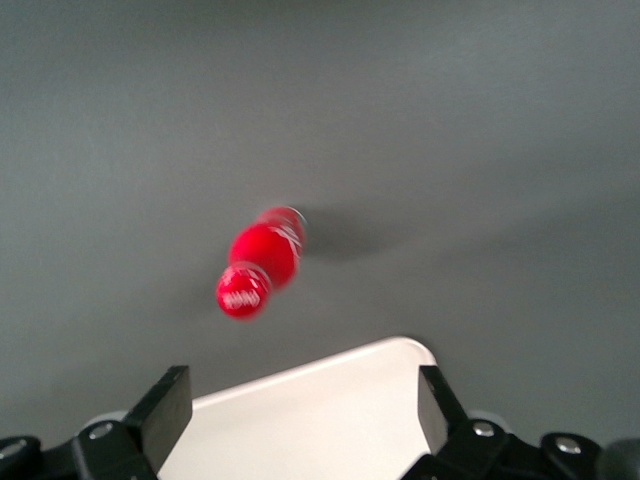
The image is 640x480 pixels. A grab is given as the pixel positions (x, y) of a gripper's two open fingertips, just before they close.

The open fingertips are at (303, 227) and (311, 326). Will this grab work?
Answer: No

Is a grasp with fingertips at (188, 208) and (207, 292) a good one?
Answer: No

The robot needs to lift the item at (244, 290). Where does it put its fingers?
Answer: [[200, 303], [303, 271]]

